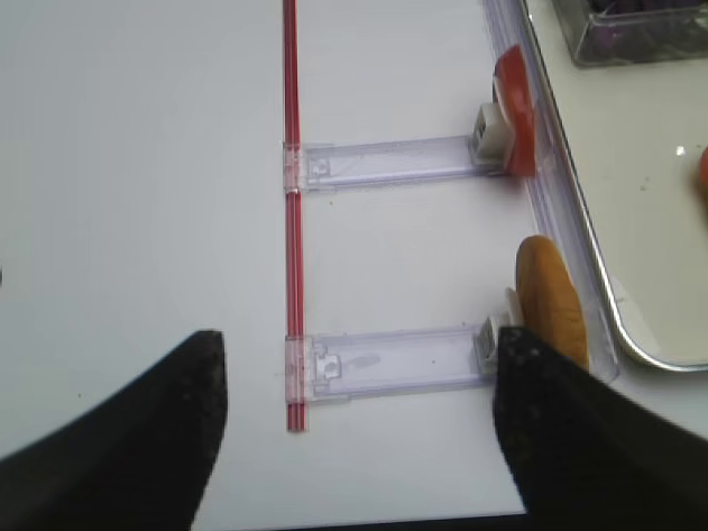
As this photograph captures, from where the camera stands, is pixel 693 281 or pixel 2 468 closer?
pixel 2 468

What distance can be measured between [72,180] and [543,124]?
337mm

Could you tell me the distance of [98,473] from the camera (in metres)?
0.067

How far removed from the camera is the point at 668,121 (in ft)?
1.272

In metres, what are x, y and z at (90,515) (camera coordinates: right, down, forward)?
(-0.030, 0.028, 0.064)

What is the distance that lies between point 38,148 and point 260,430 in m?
0.270

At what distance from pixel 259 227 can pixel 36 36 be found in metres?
0.272

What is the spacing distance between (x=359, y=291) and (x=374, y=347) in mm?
37

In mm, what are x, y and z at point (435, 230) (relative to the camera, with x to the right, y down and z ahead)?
(55, -23, 365)

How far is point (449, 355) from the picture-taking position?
1.085 feet

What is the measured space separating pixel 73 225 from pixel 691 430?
15.82 inches

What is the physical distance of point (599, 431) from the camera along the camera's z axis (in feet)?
0.251

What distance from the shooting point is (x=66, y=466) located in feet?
0.226

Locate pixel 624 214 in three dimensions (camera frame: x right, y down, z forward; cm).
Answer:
(17.7, -3.3, 36.1)

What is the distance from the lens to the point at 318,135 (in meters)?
0.401

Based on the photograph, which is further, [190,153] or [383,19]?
[383,19]

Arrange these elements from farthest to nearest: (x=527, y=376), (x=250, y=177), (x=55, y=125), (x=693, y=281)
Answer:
(x=55, y=125), (x=250, y=177), (x=693, y=281), (x=527, y=376)

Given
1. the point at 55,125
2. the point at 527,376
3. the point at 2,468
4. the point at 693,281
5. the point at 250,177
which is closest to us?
the point at 2,468

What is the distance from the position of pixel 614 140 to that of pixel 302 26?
10.12 inches

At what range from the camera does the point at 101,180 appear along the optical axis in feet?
1.292

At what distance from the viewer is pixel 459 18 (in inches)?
17.29

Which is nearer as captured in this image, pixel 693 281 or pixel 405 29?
pixel 693 281

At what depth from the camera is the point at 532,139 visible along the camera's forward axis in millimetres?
330
